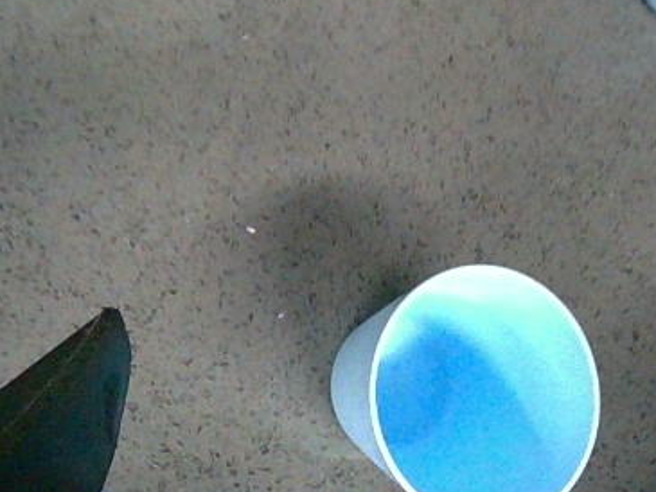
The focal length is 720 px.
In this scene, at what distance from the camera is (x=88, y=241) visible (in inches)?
10.84

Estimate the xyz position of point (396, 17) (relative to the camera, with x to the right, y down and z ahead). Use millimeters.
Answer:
(32, -108, 329)

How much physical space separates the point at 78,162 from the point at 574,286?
0.220 meters

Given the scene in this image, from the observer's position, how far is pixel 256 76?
12.05 inches

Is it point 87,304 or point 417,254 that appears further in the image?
point 417,254

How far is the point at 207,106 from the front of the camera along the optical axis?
0.978ft

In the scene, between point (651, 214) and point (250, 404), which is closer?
point (250, 404)

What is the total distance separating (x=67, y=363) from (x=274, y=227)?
0.209m

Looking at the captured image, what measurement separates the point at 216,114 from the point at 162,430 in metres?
0.127

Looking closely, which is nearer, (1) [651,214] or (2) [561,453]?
(2) [561,453]

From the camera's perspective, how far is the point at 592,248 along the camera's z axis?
0.331 meters

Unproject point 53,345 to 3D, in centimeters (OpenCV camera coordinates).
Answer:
(-10.0, 3.6, 26.5)

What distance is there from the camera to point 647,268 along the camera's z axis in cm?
33.6

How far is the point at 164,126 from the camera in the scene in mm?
292

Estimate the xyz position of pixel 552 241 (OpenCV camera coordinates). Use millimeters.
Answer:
(103, -2, 327)

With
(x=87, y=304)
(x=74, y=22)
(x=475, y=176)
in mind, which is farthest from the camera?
(x=475, y=176)

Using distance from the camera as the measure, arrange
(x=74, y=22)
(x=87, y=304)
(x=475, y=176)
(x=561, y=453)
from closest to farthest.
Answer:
1. (x=561, y=453)
2. (x=87, y=304)
3. (x=74, y=22)
4. (x=475, y=176)

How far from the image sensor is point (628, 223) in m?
0.338

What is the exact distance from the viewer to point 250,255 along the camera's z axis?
0.951 ft

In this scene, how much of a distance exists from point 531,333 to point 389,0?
0.573 feet

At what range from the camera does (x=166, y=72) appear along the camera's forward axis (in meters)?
0.297

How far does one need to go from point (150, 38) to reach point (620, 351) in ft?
0.815

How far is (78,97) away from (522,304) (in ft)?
0.616
